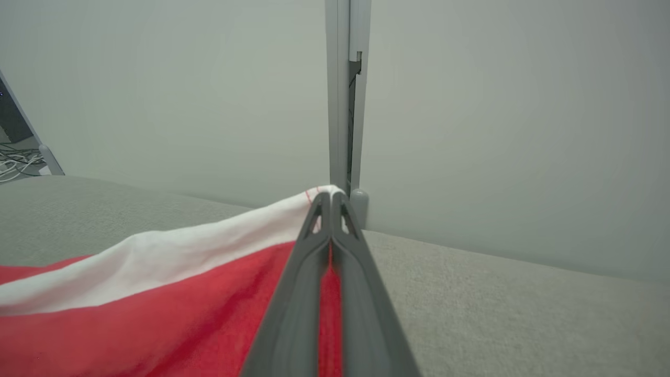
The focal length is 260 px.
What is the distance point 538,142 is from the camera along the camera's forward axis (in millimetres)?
391

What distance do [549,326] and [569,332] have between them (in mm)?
14

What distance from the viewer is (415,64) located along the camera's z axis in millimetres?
392

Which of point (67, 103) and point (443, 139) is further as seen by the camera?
point (67, 103)

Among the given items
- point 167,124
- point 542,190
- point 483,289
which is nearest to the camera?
point 483,289

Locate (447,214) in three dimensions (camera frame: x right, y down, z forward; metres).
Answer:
(0.225, 0.057, 0.503)

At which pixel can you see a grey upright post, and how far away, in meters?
(343, 100), 0.459 meters

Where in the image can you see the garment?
[157, 303]

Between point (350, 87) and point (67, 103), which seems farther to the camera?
point (67, 103)

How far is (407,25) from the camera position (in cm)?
37.0

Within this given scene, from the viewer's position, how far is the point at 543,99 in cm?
36.1

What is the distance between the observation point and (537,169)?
410 millimetres

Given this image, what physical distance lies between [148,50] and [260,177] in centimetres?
34.0

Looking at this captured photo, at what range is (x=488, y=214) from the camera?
47.5 centimetres

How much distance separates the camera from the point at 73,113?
0.677 meters

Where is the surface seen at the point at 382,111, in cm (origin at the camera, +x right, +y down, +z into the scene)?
(8.5, -12.8, 44.4)

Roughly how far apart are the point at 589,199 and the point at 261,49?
608 mm

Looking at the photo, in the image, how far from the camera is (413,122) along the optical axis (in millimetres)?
437

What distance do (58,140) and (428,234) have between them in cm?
112.0
